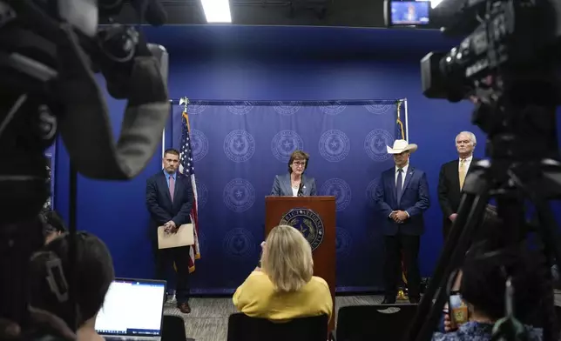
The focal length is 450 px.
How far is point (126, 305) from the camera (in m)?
1.762
